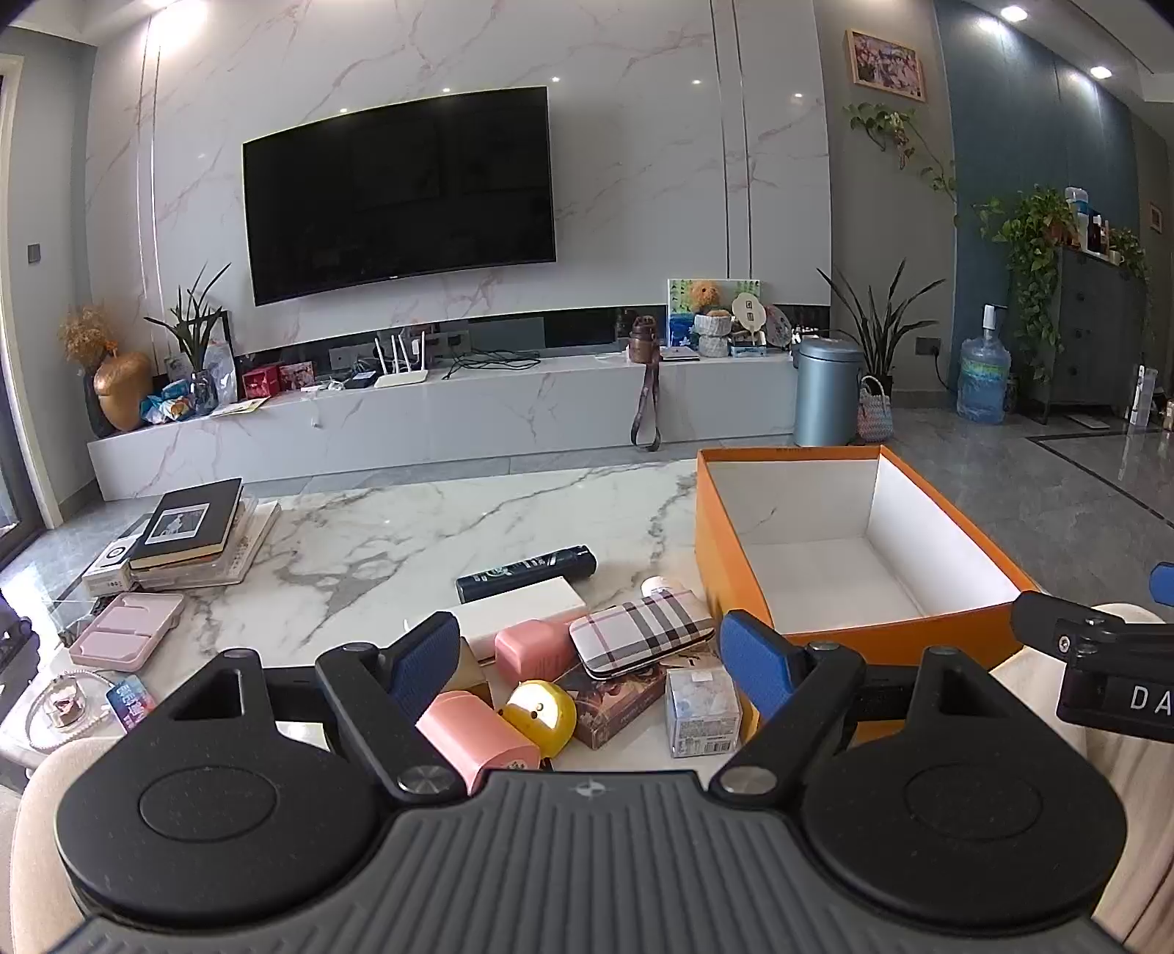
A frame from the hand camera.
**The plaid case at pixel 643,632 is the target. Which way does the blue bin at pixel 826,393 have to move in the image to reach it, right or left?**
left

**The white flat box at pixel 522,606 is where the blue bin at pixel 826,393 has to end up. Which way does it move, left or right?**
left

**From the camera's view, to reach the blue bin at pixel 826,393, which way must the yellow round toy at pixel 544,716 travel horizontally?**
right

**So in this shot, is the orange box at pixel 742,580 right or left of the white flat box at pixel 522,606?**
right

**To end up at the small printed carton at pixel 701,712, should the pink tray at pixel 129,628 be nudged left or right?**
right

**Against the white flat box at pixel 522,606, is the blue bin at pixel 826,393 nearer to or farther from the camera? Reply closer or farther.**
farther

